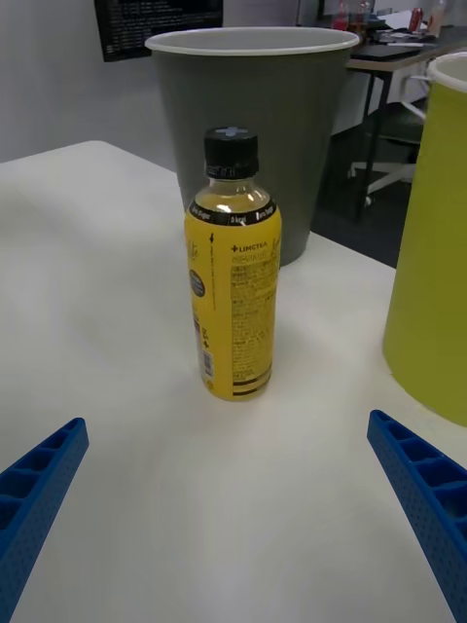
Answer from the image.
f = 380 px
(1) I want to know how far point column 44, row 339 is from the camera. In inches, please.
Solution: 15.2 inches
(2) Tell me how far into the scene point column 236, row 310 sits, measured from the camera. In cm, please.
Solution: 25.6 centimetres
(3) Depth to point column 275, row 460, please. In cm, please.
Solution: 28.4 centimetres
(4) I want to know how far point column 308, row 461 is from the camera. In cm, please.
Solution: 28.2 centimetres
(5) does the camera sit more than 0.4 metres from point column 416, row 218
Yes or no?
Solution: no
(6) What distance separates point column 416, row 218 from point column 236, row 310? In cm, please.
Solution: 14.2 centimetres
